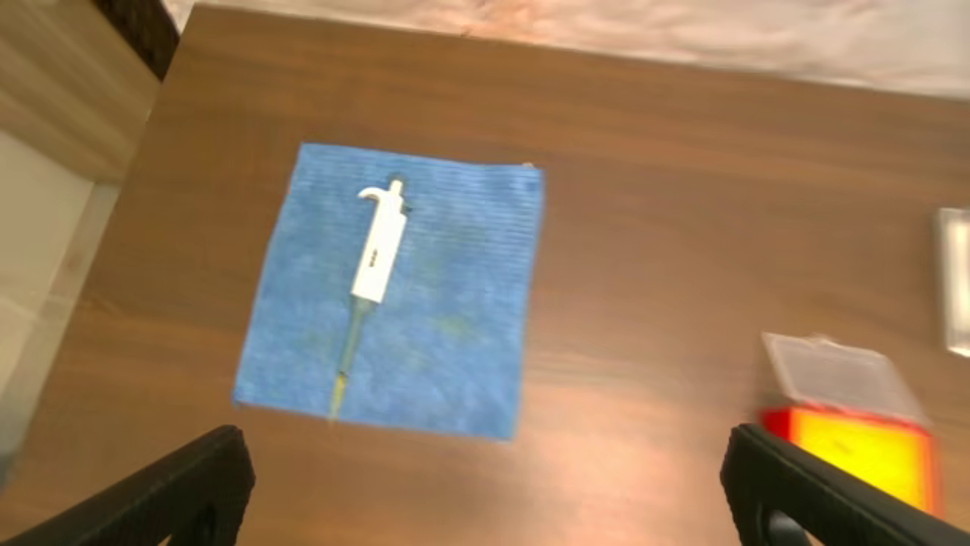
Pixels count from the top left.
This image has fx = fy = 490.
How far forward must the end effector still travel before its fingertips draw level with the cloth @ 435,376 in centimeters? -> Looks like 33.5 cm.
can u tell if the cloth @ 435,376 is left or right of gripper -> Left, judging by the image.
